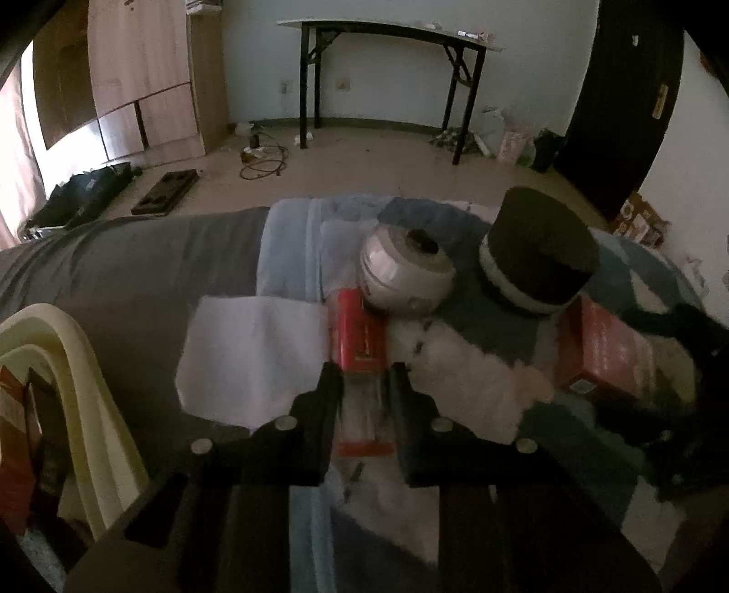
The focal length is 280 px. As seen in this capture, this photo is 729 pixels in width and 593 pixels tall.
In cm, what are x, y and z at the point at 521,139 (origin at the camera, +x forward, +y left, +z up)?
(132.7, -105.1, 104.4)

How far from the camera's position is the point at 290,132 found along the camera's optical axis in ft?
4.637

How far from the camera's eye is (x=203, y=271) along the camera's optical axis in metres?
0.164

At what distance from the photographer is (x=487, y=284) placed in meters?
0.155

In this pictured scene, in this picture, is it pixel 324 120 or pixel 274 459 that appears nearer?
pixel 274 459

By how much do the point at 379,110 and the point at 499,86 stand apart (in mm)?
819

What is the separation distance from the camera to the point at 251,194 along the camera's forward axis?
39.66 inches

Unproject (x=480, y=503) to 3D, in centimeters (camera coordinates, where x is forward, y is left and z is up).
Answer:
(4.9, -3.0, -4.8)

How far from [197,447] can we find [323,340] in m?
0.084

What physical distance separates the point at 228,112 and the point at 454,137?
4.714ft

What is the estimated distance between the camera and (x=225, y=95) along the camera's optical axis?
1.225 m

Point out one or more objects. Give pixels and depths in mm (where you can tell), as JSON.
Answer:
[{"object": "round silver tin", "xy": [406, 274], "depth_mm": 124}, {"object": "wooden wardrobe", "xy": [137, 82]}, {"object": "grey bedcover", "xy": [137, 265], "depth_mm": 163}, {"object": "cream basket", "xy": [73, 392]}, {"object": "checked blanket", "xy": [456, 383], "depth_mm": 128}, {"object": "black table", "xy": [387, 29]}]

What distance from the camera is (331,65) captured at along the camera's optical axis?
1196mm

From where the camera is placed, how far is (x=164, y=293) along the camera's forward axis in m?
0.152

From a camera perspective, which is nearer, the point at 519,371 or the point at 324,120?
the point at 519,371

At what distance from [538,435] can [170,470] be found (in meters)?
0.165

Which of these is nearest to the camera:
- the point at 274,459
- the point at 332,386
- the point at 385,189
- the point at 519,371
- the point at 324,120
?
the point at 274,459

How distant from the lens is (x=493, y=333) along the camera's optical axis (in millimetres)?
142
